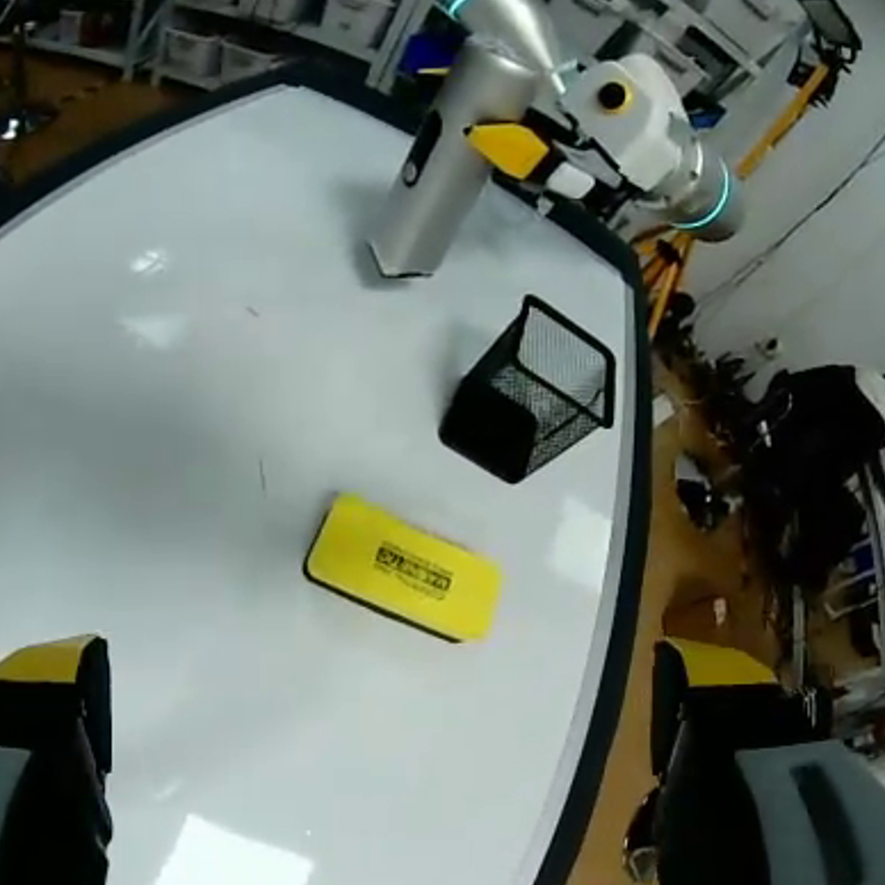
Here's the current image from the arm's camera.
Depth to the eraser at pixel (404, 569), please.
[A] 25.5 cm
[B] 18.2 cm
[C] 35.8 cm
A
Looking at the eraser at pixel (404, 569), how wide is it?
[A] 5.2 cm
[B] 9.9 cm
A
